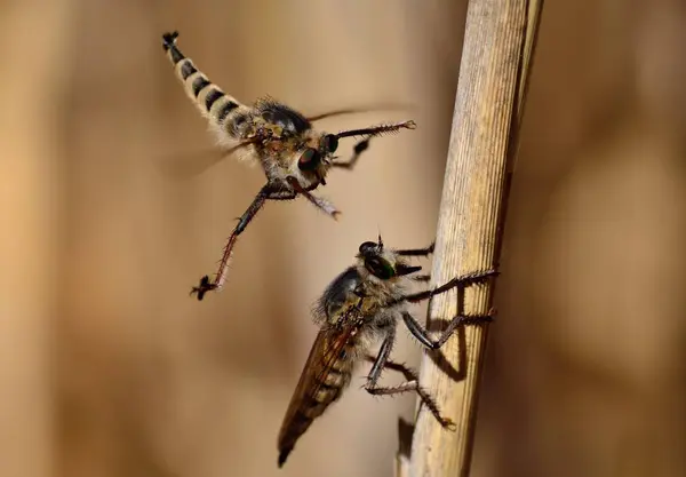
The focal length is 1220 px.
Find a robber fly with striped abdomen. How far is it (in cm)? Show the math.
Location: (268, 146)
Edges: (162, 44), (338, 213)
Size in the image = √((338 − 162)² + (213 − 44)²) = 244 px
Real size ≈ 2.5 cm
Distance = focal length × real size / size in the image = 1220 × 2.5 / 244 = 12.5 cm
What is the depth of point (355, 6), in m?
0.152
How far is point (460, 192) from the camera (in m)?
0.097
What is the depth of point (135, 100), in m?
0.160
